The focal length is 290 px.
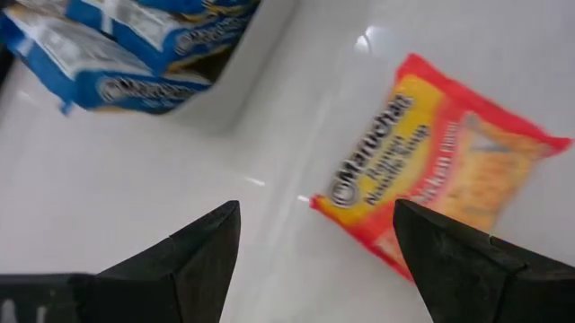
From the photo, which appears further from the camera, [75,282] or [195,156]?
[195,156]

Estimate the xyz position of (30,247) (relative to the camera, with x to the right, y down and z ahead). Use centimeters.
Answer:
(-26.5, 8.5, 29.5)

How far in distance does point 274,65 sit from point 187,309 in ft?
0.799

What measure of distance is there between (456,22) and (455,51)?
2.7cm

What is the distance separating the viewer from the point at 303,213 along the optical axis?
0.812 ft

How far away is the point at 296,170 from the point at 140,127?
0.546 feet

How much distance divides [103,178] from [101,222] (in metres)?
0.045

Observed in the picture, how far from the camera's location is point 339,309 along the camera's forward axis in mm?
229

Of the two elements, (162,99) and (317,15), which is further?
(317,15)

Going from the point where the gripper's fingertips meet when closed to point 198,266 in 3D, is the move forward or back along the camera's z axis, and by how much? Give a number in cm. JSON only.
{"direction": "back", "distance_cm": 3.8}

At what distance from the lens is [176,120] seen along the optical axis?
7.97 inches

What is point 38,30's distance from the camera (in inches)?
7.00

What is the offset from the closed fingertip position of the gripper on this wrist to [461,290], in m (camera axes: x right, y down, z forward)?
(0.032, 0.012, -0.039)

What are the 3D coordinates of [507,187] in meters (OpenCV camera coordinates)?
(0.142, 0.015, 0.188)

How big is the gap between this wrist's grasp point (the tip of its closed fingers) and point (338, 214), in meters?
0.105

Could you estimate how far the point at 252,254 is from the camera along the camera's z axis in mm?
250

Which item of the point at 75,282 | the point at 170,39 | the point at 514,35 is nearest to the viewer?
the point at 75,282

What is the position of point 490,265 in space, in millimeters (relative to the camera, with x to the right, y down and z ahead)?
(42, 21, 61)

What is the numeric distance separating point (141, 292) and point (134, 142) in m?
0.279

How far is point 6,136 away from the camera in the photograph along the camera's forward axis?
1.062ft

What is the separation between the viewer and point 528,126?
19.7 cm

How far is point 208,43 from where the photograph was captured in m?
0.219

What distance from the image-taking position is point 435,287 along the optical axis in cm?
8.1

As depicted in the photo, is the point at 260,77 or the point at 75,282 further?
the point at 260,77

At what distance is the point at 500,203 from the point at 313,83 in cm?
17.0

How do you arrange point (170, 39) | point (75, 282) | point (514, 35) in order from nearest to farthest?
point (75, 282)
point (170, 39)
point (514, 35)

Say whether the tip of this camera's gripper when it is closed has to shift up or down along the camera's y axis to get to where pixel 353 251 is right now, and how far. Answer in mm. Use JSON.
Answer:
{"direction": "down", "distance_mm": 52}
